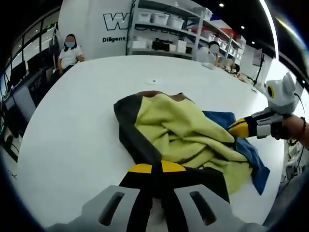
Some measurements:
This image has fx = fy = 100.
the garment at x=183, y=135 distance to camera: 153 millimetres
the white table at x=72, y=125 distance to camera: 168 millimetres
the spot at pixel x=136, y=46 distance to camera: 1534 millimetres
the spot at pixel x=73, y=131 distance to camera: 158 millimetres
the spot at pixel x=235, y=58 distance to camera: 2837 millimetres
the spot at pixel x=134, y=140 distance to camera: 132 millimetres
